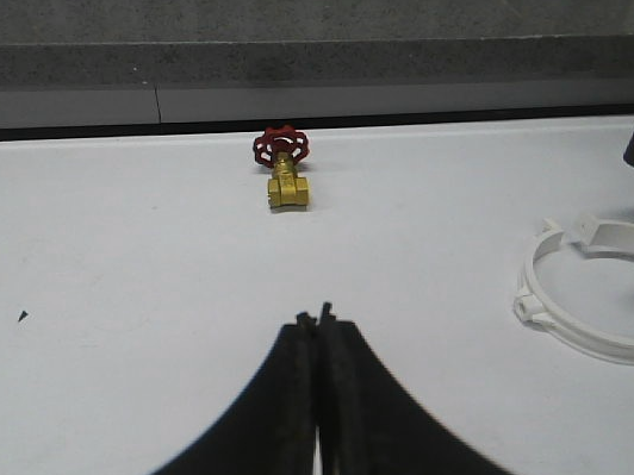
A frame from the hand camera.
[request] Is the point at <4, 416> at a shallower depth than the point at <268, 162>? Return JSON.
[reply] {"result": true}
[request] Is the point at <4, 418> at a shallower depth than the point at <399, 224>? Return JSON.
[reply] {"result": true}
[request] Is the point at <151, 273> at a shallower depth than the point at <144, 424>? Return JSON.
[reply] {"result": false}
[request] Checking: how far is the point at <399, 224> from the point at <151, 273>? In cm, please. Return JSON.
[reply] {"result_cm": 20.9}
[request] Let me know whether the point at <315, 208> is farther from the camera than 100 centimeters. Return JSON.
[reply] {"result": false}
